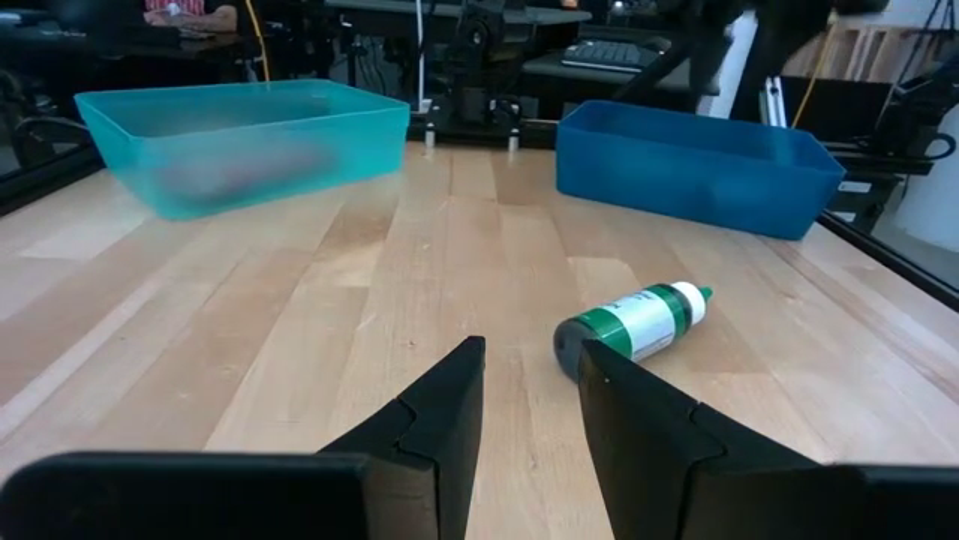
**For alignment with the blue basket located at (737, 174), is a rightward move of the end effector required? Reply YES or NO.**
YES

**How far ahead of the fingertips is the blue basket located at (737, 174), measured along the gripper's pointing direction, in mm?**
341 millimetres

